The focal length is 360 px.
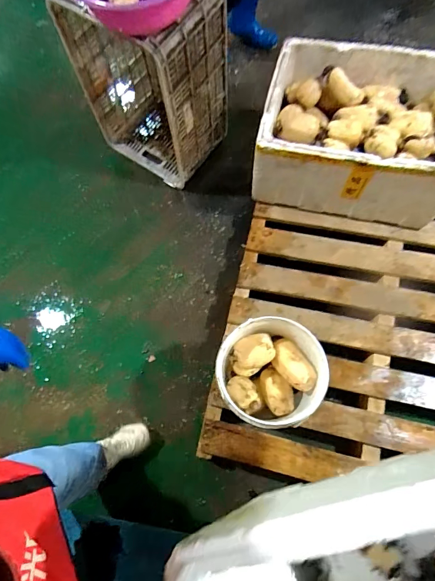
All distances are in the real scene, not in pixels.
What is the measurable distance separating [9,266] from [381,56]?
1538mm

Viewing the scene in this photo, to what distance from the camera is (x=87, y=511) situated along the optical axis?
1.087m

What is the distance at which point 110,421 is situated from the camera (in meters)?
1.231

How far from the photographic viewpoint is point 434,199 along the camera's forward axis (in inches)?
44.58

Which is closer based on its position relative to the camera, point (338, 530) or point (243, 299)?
point (338, 530)

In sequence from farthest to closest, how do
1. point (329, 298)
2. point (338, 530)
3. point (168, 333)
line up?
point (168, 333) → point (329, 298) → point (338, 530)

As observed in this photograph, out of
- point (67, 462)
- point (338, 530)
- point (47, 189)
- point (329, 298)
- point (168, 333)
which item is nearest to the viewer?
point (338, 530)

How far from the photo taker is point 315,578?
51.1 centimetres

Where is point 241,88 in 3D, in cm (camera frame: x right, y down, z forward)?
(11.9, -103.0, 189.7)

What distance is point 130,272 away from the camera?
56.49 inches

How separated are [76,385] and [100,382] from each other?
0.088 metres

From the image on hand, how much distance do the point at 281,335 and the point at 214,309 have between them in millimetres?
404

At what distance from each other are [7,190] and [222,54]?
1086 mm

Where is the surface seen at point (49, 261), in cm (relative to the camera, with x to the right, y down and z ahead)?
(-70.8, -12.0, 148.1)

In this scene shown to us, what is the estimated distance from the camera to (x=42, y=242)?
1517 mm

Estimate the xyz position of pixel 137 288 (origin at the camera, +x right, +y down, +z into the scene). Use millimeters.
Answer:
(-316, -4, 1400)

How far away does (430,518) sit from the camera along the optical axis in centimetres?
26.9

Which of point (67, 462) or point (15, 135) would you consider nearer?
point (67, 462)

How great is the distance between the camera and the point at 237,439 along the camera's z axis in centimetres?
106.4

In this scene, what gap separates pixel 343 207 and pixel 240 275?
16.34 inches

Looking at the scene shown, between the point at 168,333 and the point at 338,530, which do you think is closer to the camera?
the point at 338,530

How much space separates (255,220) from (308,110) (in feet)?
1.320

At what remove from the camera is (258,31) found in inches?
65.91
